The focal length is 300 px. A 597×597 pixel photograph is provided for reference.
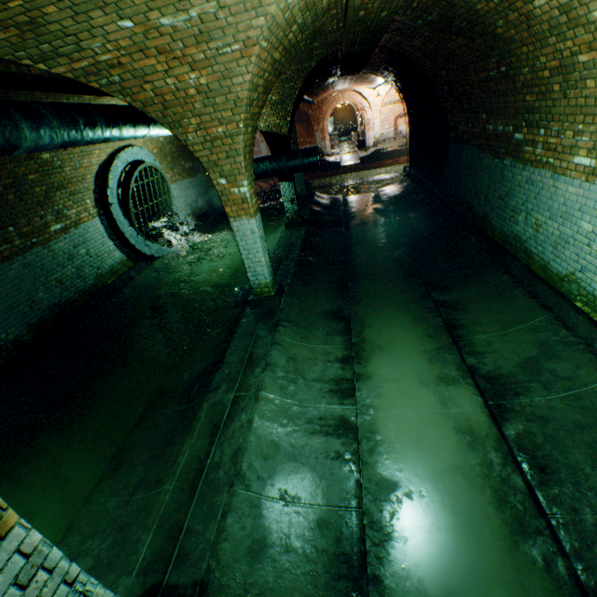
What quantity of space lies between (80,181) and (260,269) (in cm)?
562

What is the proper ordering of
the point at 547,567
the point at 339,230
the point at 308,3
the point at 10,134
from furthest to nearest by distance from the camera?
the point at 339,230
the point at 10,134
the point at 308,3
the point at 547,567

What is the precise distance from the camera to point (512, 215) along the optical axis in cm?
550

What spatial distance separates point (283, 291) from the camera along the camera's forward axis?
21.0ft

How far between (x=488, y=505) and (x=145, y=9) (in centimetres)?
582

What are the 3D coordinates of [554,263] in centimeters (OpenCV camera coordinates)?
(385, -53, 449)

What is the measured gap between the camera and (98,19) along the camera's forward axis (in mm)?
2836

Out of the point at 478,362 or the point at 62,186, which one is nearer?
the point at 478,362

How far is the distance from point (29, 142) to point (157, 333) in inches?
164

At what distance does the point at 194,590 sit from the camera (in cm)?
244

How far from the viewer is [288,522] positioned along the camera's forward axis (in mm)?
2973

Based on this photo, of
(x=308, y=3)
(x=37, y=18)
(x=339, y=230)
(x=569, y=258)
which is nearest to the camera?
(x=37, y=18)

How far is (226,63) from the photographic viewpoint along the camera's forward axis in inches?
137

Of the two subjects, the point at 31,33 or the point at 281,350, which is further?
the point at 281,350

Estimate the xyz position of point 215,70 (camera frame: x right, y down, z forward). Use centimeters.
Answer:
(-99, -271, 355)

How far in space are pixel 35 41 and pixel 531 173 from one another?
6.66 metres

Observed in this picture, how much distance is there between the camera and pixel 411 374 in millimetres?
4547

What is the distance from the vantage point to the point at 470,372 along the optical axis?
4293 mm

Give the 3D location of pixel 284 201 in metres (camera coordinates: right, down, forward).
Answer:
(-0.45, -3.22, 9.95)

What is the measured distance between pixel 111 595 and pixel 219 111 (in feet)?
16.0

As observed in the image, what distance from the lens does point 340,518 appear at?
2.99 metres

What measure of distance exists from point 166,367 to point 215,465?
2.98 metres

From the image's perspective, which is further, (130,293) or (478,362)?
(130,293)
